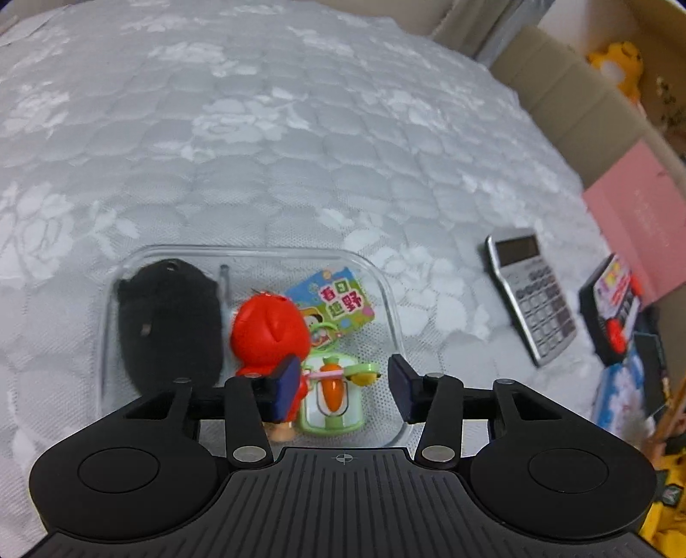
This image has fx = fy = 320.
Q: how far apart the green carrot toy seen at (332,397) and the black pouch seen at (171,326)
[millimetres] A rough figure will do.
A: 109 mm
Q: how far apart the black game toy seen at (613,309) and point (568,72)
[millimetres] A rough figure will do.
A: 914 mm
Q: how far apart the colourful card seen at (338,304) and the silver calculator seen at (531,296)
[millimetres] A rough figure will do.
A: 265 mm
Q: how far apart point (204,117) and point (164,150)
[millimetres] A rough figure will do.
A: 76 mm
